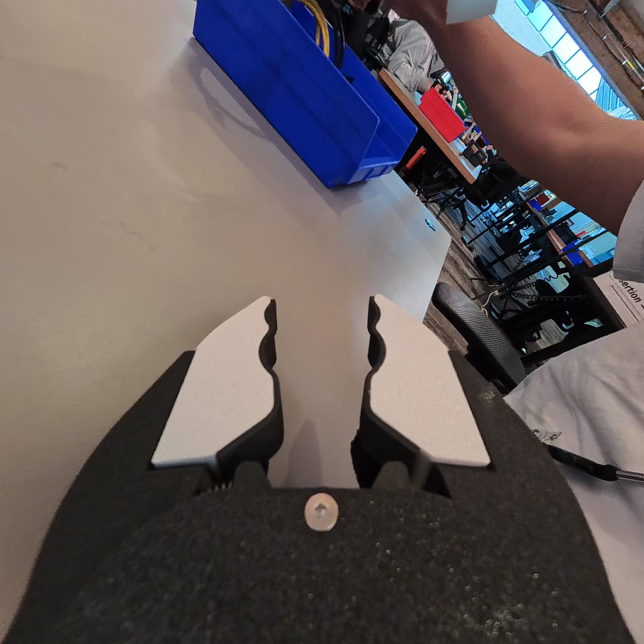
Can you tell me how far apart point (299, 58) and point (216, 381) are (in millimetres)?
368

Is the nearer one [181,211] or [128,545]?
[128,545]

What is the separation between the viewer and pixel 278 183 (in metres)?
0.308

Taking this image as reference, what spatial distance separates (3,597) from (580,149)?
0.509m

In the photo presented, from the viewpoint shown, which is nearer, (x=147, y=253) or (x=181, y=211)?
(x=147, y=253)

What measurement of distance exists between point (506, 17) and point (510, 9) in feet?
0.504

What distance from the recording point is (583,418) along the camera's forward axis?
24.1 centimetres

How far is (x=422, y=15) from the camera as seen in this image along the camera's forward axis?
14.05 inches

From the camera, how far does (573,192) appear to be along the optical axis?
0.316 m

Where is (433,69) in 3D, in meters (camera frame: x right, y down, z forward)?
(0.699, -1.584, 1.713)

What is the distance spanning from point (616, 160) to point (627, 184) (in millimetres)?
26

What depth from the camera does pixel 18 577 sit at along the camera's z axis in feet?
0.301

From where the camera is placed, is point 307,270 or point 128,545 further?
point 307,270

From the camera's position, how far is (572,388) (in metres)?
0.262

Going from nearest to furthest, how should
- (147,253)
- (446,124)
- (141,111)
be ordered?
1. (147,253)
2. (141,111)
3. (446,124)

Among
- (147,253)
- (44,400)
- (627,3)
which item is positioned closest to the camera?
(44,400)

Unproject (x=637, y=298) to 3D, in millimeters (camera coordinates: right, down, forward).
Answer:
(611, -47, 530)

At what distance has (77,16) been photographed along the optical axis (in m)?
0.245

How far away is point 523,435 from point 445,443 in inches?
0.77

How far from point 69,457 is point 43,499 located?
0.014m

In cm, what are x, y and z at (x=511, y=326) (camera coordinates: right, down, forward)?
(189.2, 4.7, 274.8)

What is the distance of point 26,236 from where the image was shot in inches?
5.51

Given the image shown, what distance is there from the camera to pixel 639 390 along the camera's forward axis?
22.0cm
